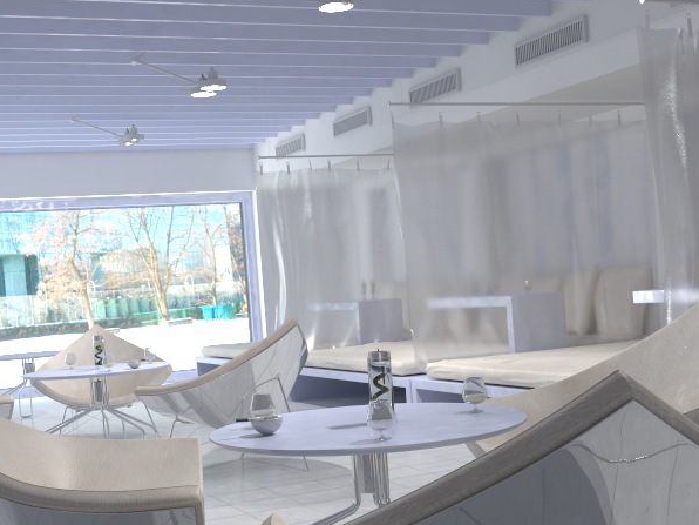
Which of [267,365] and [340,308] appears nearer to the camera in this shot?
[267,365]

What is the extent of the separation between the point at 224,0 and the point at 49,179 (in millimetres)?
5286

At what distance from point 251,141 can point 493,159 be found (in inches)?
186

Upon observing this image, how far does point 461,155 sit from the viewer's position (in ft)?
21.6

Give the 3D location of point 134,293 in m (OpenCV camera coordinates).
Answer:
(-2.61, 0.37, 12.48)

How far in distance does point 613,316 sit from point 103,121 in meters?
4.78

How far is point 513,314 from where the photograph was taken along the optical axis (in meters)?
6.69

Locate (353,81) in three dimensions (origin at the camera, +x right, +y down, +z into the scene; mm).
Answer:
(28, -1426, 8340)

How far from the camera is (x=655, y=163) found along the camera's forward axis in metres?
4.44

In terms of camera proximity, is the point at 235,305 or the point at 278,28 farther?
the point at 235,305

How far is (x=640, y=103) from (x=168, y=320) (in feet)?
23.2

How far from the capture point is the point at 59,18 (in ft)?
18.5

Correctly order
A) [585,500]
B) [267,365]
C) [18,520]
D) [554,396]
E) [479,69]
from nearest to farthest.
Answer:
1. [585,500]
2. [18,520]
3. [554,396]
4. [267,365]
5. [479,69]

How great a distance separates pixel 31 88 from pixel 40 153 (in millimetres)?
2881

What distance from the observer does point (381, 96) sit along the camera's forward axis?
28.3ft

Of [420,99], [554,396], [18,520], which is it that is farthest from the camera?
[420,99]

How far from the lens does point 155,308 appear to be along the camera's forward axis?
12579 millimetres

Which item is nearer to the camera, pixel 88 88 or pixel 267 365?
pixel 267 365

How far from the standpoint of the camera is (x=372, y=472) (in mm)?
2679

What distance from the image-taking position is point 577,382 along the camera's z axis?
142 inches

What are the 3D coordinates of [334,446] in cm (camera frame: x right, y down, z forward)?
(-3, 42, 235)

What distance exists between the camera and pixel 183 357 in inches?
500

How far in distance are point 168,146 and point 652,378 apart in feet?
26.8
